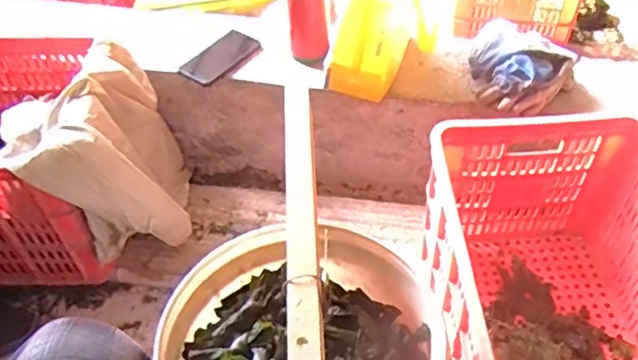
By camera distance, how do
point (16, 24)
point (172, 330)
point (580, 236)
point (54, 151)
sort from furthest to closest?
point (16, 24), point (580, 236), point (54, 151), point (172, 330)

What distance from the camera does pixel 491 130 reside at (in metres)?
0.934

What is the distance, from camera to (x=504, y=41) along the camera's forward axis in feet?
3.719

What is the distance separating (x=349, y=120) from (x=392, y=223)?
0.717ft

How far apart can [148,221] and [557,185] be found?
2.281 feet

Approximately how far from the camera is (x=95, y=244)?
1.032m

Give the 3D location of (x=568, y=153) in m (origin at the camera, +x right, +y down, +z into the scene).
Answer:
(0.419, -0.043, 0.984)

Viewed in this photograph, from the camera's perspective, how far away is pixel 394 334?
0.679 metres

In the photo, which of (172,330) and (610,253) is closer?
(172,330)

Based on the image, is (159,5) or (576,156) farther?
(159,5)

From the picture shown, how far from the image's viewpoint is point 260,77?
117.7 cm

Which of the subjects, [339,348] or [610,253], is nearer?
[339,348]

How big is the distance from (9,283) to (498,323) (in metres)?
0.866

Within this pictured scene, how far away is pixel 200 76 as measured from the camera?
1177 millimetres

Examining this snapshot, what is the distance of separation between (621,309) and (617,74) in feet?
1.907

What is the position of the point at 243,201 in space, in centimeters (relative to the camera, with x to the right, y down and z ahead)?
(-15.0, 4.6, 124.4)

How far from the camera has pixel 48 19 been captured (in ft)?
4.123

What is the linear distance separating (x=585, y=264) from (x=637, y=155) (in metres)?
0.241

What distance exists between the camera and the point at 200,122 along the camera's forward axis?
4.160 feet

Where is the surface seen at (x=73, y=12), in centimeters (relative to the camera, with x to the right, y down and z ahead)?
(-47.6, -32.2, 126.4)

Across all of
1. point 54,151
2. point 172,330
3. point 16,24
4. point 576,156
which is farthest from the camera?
point 16,24

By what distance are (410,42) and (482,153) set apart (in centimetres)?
35.2

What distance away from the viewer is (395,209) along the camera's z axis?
122.9 centimetres
